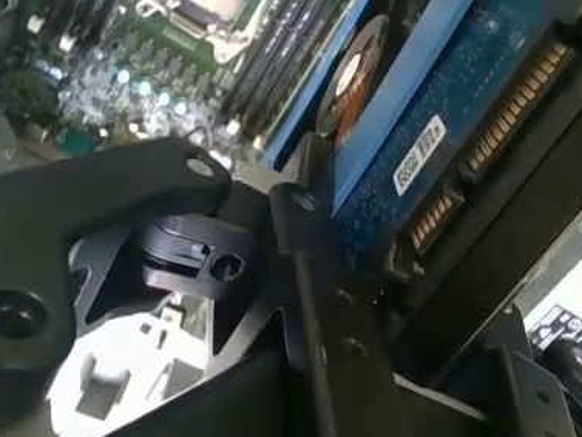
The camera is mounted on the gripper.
Operator: So how far away from us is the spot at pixel (x=113, y=309) in this picture?
[A] 10.0 centimeters
[B] 14.8 centimeters
[C] 6.8 centimeters
[D] 21.9 centimeters
Robot: A
Operator: Depth of the spot at pixel (x=406, y=130) from the viewer?
[A] 7.3 centimeters
[B] 11.5 centimeters
[C] 18.2 centimeters
Robot: B
Operator: What is the distance between the camera and the spot at pixel (x=320, y=436)?
[A] 3.2 centimeters
[B] 0.8 centimeters
[C] 6.7 centimeters
[D] 1.6 centimeters
Robot: C
